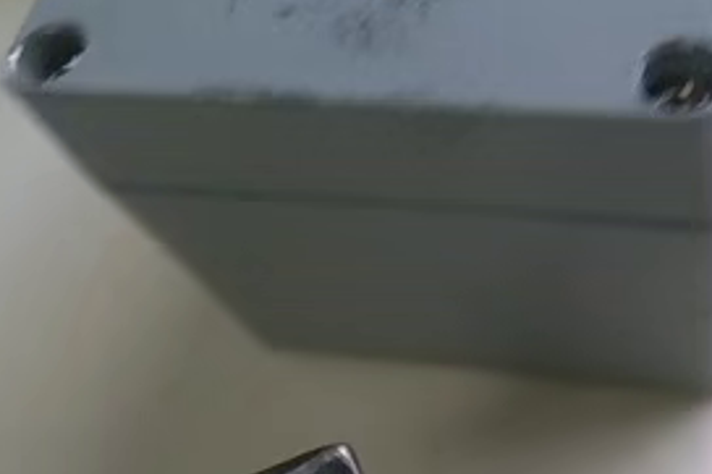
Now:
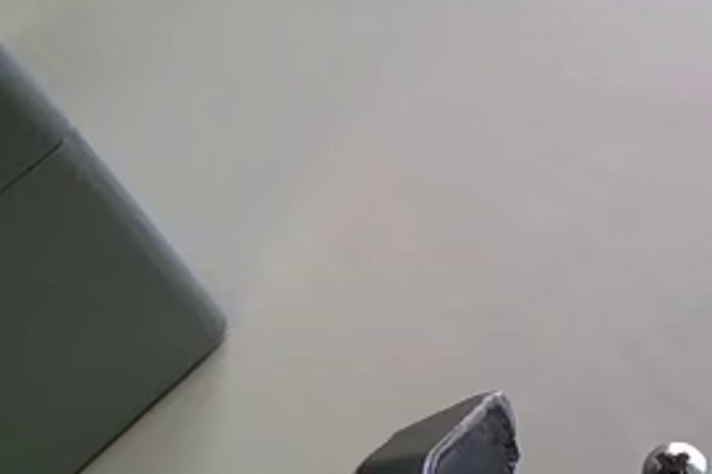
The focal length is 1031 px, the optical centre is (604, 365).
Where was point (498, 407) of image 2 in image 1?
on the gripper
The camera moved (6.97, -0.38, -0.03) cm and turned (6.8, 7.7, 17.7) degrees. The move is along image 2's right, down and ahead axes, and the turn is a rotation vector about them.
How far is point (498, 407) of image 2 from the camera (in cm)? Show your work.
In image 1: it moves with the camera, so can't triangulate
Depth by eye ~ 10.3 cm
